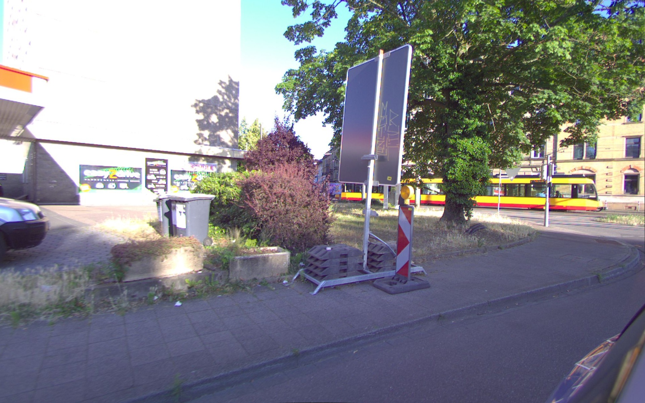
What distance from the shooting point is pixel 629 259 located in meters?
7.66

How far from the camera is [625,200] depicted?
3325cm

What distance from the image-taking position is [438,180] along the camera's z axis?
1085cm

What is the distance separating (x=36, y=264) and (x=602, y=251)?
12.1m

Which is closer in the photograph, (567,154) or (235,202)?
(235,202)

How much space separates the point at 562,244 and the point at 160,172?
22.3m

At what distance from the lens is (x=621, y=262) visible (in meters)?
7.30

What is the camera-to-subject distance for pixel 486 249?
7.96 meters

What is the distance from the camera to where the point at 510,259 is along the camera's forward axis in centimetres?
719

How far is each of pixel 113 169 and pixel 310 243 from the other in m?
19.5

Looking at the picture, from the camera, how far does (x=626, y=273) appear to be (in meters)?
6.87

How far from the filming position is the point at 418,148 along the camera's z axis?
15.4m

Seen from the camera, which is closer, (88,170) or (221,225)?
(221,225)

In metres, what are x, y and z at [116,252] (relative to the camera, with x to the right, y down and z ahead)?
(-2.49, 0.65, 4.11)

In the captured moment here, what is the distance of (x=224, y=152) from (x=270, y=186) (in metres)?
20.5

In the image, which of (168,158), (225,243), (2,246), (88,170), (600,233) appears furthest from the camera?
(168,158)

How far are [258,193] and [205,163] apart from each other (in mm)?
20482

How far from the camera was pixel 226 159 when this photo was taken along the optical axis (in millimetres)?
26432

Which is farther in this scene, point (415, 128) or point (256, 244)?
point (415, 128)

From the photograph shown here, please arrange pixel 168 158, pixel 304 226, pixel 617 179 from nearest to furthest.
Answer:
pixel 304 226 < pixel 168 158 < pixel 617 179

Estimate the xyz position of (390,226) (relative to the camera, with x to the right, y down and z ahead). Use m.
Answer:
(2.22, 0.84, 10.20)

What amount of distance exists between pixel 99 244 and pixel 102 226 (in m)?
3.12

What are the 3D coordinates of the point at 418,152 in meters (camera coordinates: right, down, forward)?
(5.19, -2.26, 17.20)
